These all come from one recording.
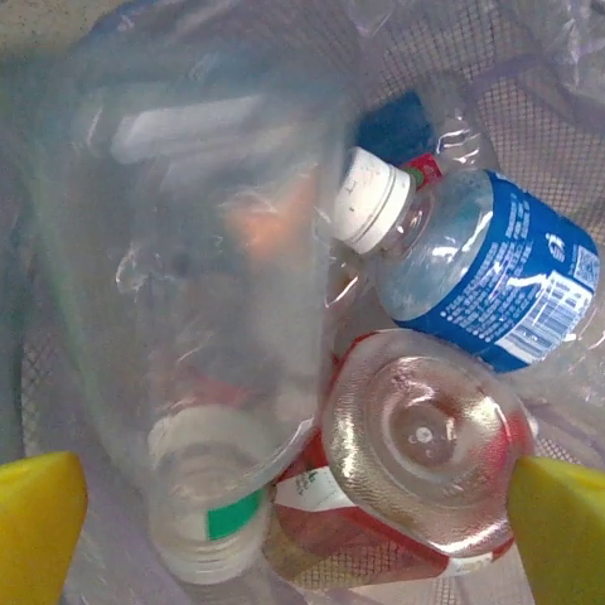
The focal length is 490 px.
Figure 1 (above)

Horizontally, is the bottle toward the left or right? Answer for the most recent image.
right
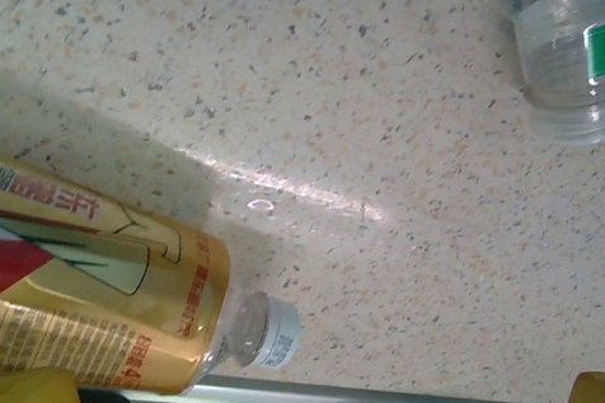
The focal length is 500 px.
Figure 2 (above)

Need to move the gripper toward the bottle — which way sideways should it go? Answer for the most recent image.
left
